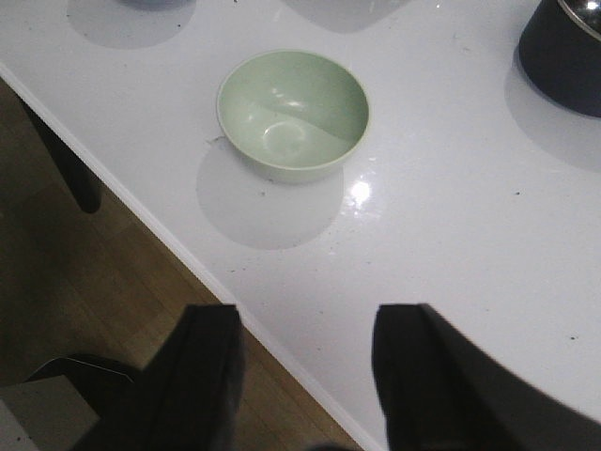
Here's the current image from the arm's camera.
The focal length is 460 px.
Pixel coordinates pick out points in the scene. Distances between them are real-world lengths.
Give an estimate of the distance between pixel 214,381 and pixel 388,222.
Answer: Approximately 350 mm.
I'm checking: pixel 138,53 further than 1000 mm from the camera?
Answer: no
How far back from the lens is pixel 388,222?
Answer: The depth is 420 mm.
Need the farther of pixel 173,313 and pixel 364,243 from the camera.
Answer: Pixel 173,313 is further away.
